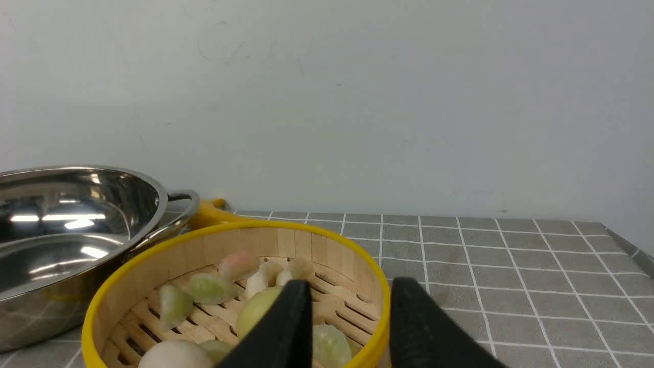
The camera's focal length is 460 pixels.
Input: Point (x=67, y=120) closer than the steamer at (x=230, y=230)?
Output: no
Input: Depth estimate for point (x=516, y=207), please. (Unit: mm)
Output: ~585 millimeters
Input: Distance from point (x=551, y=204) to the steamer at (x=230, y=230)? (Unit: mm)
Output: ~393 millimeters
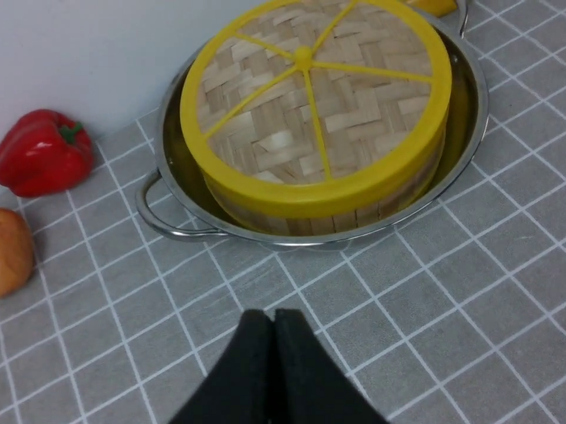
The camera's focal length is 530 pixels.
Input: The pot at (x=470, y=118) closer than point (x=469, y=23)?
Output: yes
Input: Depth estimate for point (x=272, y=39), please. (Unit: mm)
Output: ~450 millimeters
Input: Distance from point (x=295, y=133) to the pot at (x=470, y=118)? (Unit: mm)
Output: ~137 millimeters
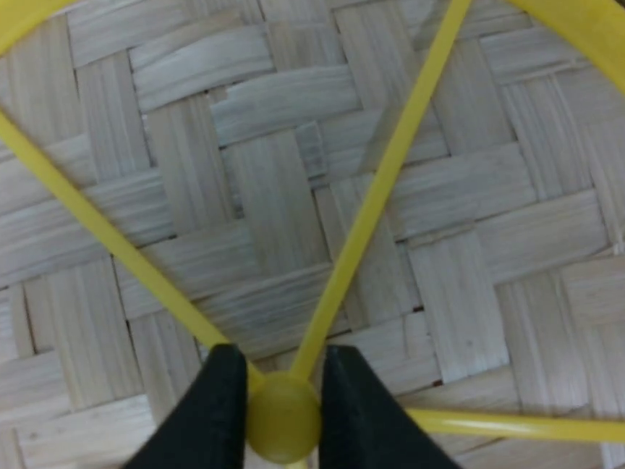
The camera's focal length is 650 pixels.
Input: The small central hub at (x=282, y=423) closer than point (x=613, y=58)?
Output: yes
Input: Depth estimate for point (x=268, y=69), please. (Unit: mm)
Output: ~128 millimeters
Input: Distance from point (x=304, y=43) to the small central hub at (x=282, y=423)? (Unit: mm)
Output: ~73 millimeters
